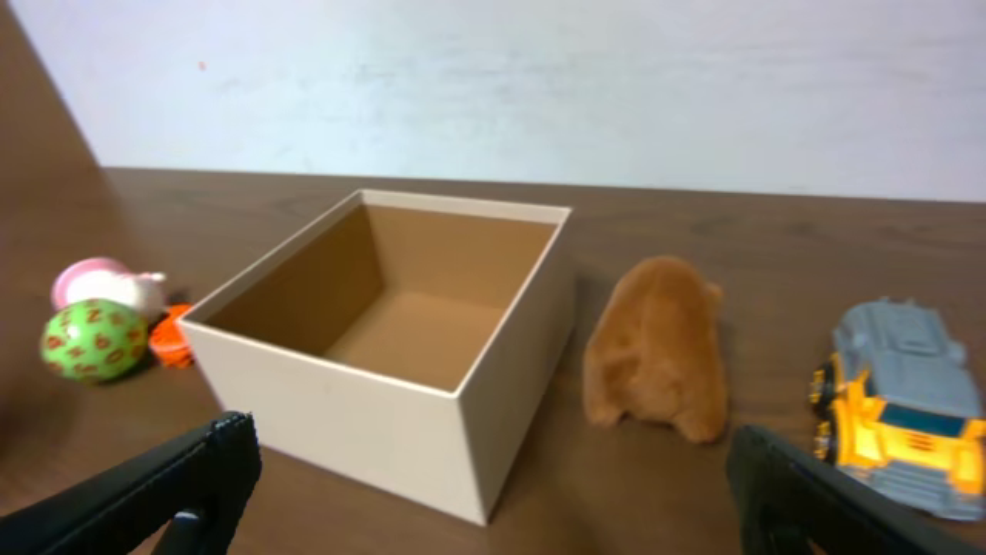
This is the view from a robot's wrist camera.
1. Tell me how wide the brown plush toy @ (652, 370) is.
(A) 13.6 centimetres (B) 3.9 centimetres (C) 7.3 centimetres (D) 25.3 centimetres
C
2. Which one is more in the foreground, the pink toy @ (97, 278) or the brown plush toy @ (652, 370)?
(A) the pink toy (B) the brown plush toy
B
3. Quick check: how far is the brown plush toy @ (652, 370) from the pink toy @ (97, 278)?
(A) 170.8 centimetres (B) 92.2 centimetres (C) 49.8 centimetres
C
